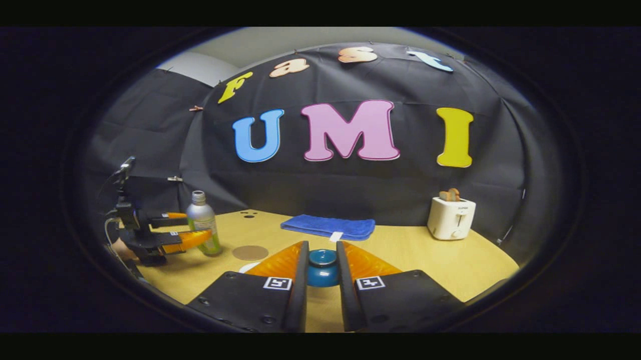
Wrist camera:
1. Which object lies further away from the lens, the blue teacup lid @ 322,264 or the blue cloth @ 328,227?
Probably the blue cloth.
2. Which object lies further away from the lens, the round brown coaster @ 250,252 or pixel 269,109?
Probably pixel 269,109.
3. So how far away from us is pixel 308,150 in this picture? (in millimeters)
Depth: 576 millimeters.
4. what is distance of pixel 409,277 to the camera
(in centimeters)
About 6 centimeters from the camera.
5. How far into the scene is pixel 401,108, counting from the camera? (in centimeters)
Roughly 39 centimeters.
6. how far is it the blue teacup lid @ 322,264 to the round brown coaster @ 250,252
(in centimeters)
About 33 centimeters.
